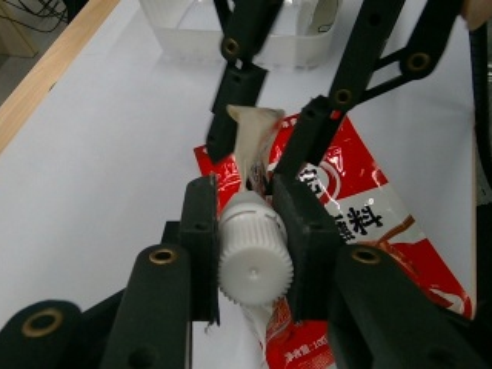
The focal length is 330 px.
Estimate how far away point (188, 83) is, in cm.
41.0
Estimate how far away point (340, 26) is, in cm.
41.5
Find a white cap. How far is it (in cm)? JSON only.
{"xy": [254, 257], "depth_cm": 8.0}
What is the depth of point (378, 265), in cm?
6.7
